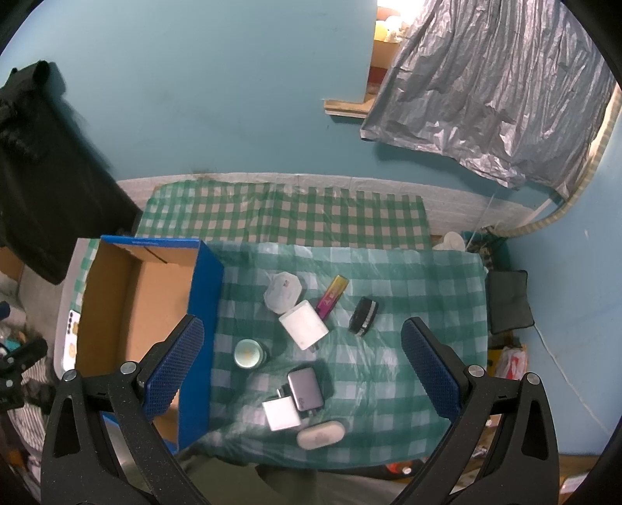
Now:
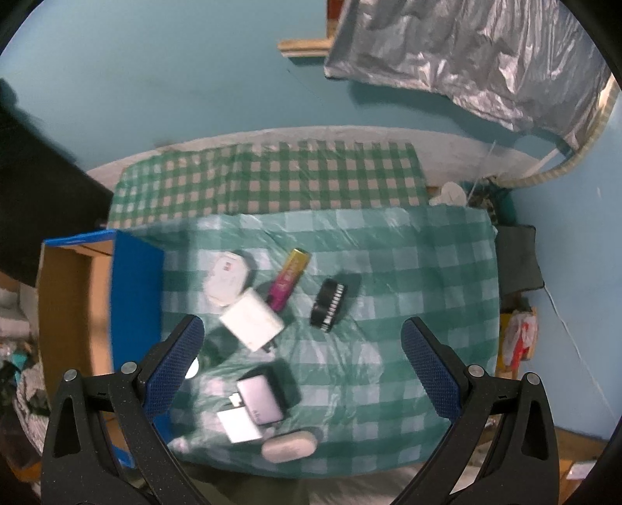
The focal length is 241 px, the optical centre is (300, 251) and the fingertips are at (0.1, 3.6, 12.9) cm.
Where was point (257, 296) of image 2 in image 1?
[310, 307]
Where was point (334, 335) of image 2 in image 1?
[363, 341]
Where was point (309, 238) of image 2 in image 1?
[347, 268]
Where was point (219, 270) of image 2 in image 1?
[278, 285]
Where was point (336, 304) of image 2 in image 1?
[370, 316]
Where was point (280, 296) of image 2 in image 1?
[325, 309]
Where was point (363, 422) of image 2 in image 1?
[382, 414]
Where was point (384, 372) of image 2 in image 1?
[399, 372]
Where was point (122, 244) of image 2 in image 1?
[201, 253]
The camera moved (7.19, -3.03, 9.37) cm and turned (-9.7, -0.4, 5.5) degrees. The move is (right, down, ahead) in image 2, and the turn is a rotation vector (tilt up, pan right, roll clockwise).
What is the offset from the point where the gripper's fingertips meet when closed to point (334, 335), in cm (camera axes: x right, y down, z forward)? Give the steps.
In image 1: (363, 341)
Lens distortion: too large to triangulate
Depth ≈ 28.2 cm
Right of the camera ≈ 4.1 cm
Down from the camera ≈ 10.3 cm
From the fingertips = (right, down, depth) - fingertips = (4.1, 10.3, 28.2) - (0.1, 3.6, 12.9) = (4.0, 6.7, 15.3) cm
Is that point where the fingertips would close? no
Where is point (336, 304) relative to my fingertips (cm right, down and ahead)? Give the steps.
In image 1: (370, 316)
Lens distortion: too large to triangulate
Depth ≈ 23.8 cm
Right of the camera ≈ 3.6 cm
Down from the camera ≈ 5.4 cm
From the fingertips = (right, down, depth) - fingertips = (3.6, 5.4, 23.8) - (0.1, 3.6, 12.9) = (3.5, 1.8, 10.9) cm
Is that point where the fingertips would close? no
